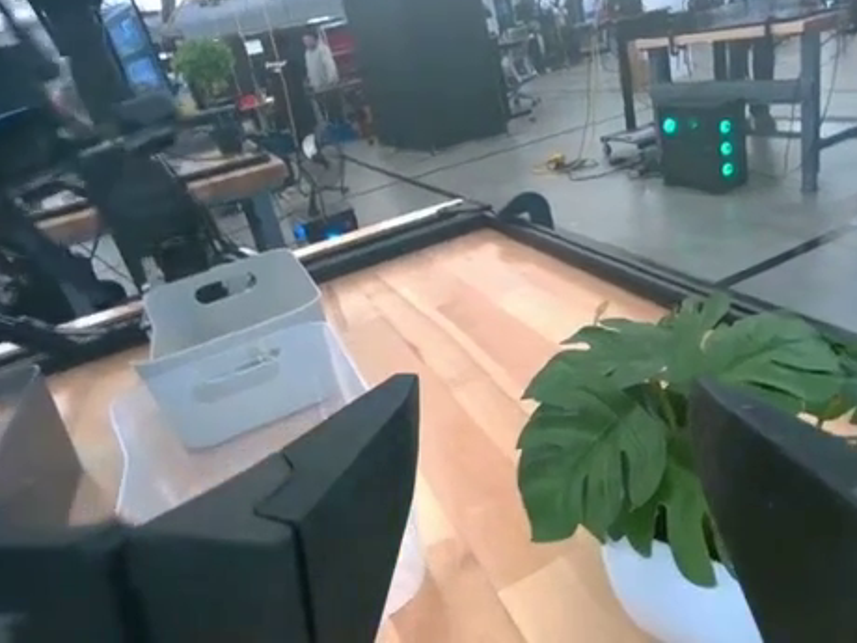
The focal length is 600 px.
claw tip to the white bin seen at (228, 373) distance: 361 mm
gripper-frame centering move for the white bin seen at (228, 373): 200 mm left and 130 mm down
